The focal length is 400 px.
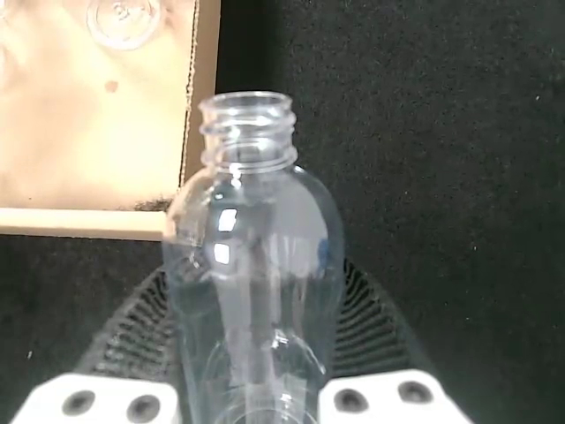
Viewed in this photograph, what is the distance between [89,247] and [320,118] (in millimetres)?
124

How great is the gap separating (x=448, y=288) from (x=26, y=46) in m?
0.233

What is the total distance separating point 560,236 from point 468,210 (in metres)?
0.040

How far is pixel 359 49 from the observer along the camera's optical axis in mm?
196

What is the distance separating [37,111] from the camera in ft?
0.640

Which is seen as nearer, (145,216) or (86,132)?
(145,216)

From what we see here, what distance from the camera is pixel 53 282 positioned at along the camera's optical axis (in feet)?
0.608

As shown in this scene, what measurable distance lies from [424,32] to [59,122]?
0.594 ft

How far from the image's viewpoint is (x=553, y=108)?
0.185 m

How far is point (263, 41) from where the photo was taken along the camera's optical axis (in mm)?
200

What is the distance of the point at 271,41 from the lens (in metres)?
0.199

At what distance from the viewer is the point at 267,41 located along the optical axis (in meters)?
0.200

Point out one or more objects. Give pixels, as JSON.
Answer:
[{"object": "clear open-necked bottle", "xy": [251, 229]}]

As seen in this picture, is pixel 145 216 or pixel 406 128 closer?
pixel 145 216

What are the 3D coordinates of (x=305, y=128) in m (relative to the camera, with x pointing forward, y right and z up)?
(0.190, 0.014, 0.037)

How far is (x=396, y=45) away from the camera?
7.67 inches

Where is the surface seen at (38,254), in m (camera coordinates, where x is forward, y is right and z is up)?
(0.188, -0.112, -0.022)
